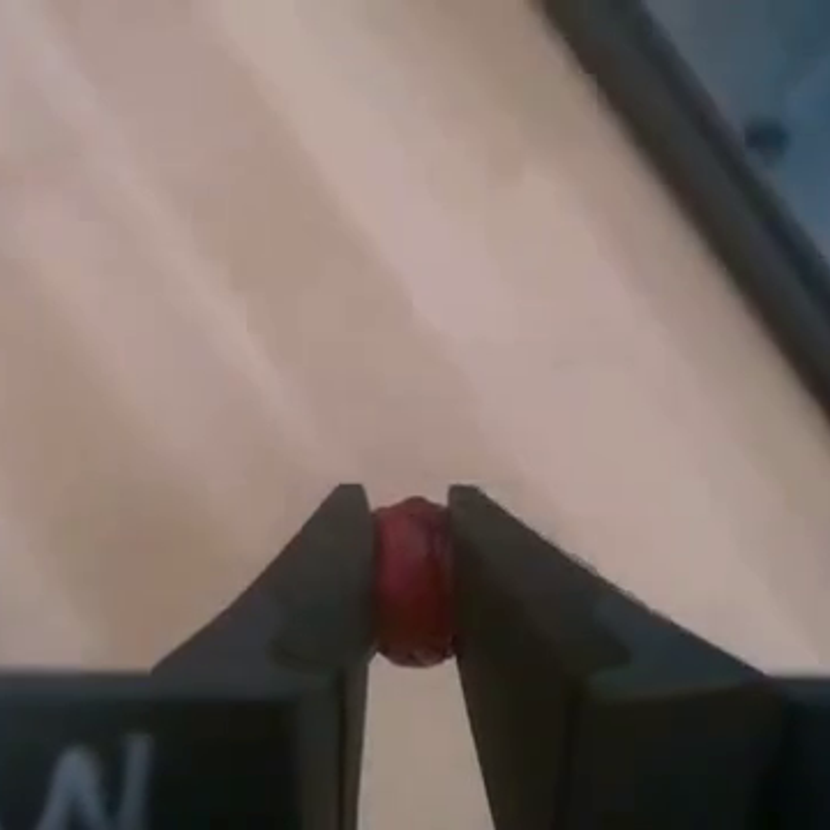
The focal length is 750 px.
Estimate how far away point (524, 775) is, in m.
0.072
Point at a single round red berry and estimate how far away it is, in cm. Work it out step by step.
Pixel: (406, 575)
Opposite edges: (414, 499), (414, 665)
Size in pixels = 665 - 499 = 166 px
Physical size ≈ 2.2 cm
Distance = focal length · physical size / size in pixels = 750 · 2.2 / 166 = 9.9 cm
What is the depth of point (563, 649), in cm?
6.3
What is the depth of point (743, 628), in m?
0.256
